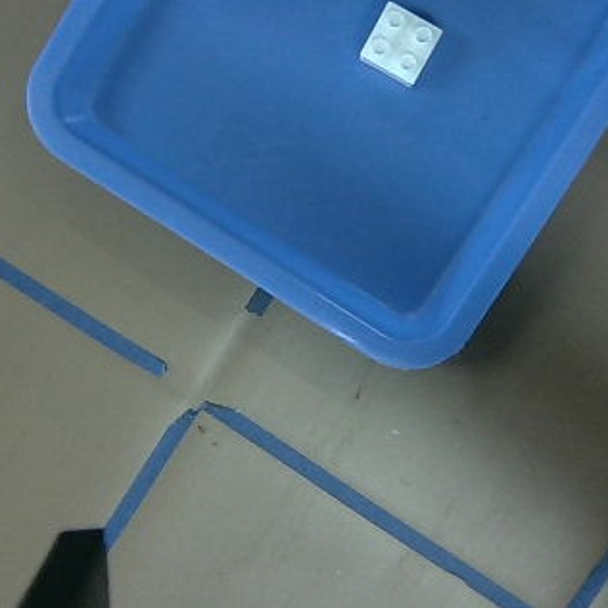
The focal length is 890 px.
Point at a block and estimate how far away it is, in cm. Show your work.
Position in the image: (399, 43)
Edge pixels: (385, 71), (416, 16)
Apparent size = √((416 − 385)² + (71 − 16)²) = 63 px
Physical size ≈ 3.3 cm
Depth = focal length × physical size / apparent size = 890 × 3.3 / 63 = 46.6 cm
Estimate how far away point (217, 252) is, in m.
0.439
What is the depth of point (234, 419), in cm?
49.5
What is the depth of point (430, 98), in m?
0.482
